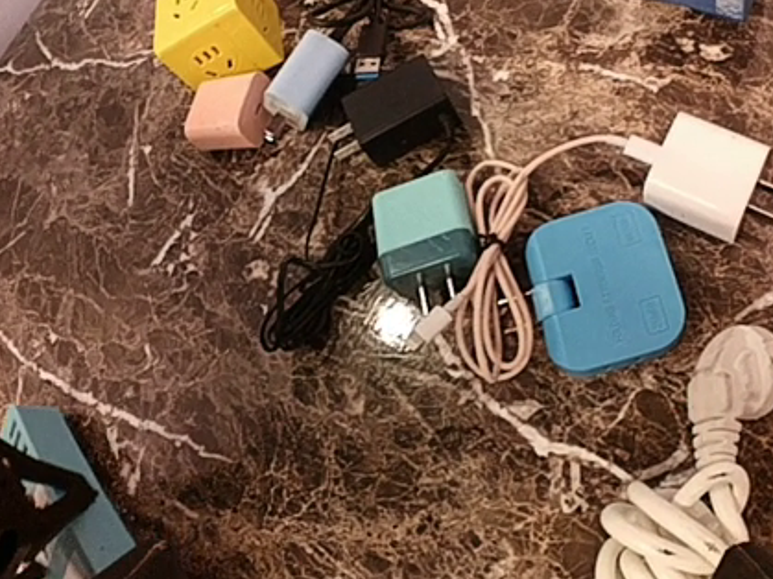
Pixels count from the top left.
Would the blue adapter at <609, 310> get closer to the centre if the camera's view shifted left? no
If this image were a map with north pointing up, which of the blue adapter or the yellow cube at <216, 21> would lie further north? the yellow cube
From the camera's view, to catch the yellow cube at <216, 21> before it topples sideways into the blue adapter, put the support on its left or right side? right
In standard image coordinates, where y grows downward, which of the yellow cube at <216, 21> or the blue adapter has the smaller y value? the yellow cube
